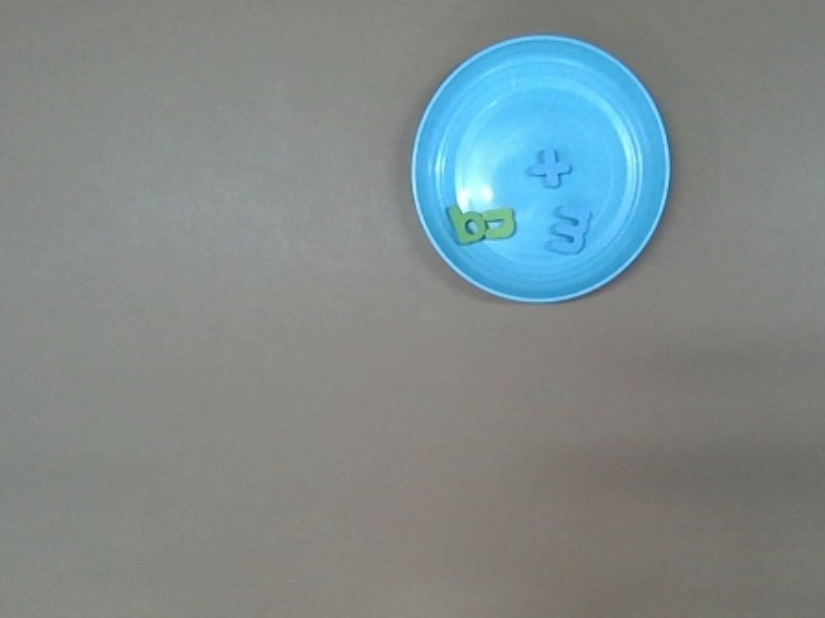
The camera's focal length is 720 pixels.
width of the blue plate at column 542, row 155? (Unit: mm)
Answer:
~198mm.
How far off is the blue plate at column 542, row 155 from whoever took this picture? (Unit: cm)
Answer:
~56.7cm.
